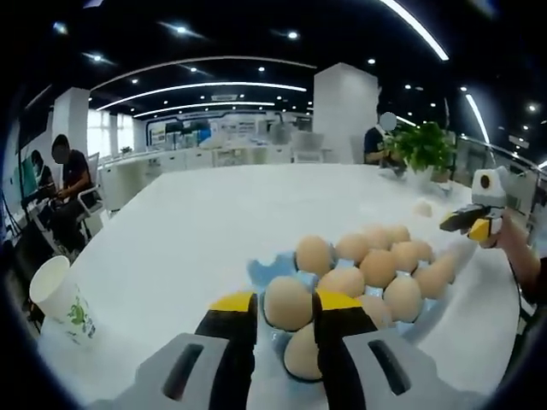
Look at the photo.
<question>In this image, which is closer: the blue egg tray at (261, 269) or the potted plant at (420, 145)? Reply in plain English.</question>
<answer>The blue egg tray is closest.</answer>
<question>What is the depth value of the spot at pixel (336, 282)? Reply in plain English.</question>
<answer>It's 0.139 m away.</answer>
<question>Camera-wise, the spot at pixel (325, 73) or the spot at pixel (407, 180), which is closer? Reply in plain English.</question>
<answer>The spot at pixel (407, 180).</answer>
<question>Tell me the distance from the camera to the spot at pixel (338, 67). Reply in plain English.</question>
<answer>I'd say 2.592 m.</answer>
<question>is the spot at pixel (396, 215) further away than 0.9 m from cam</question>
<answer>no</answer>
